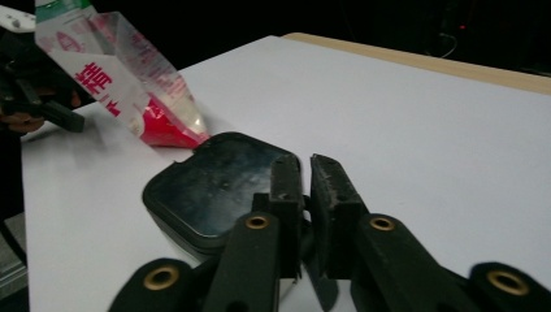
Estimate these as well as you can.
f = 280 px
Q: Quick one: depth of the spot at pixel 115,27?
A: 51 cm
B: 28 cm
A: B
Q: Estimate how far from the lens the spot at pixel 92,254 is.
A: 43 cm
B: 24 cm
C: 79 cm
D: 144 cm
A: B
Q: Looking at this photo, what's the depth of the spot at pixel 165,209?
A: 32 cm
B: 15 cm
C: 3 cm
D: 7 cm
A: B
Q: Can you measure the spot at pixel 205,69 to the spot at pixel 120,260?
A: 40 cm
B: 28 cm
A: A
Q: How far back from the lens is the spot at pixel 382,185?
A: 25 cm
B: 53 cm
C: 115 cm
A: A
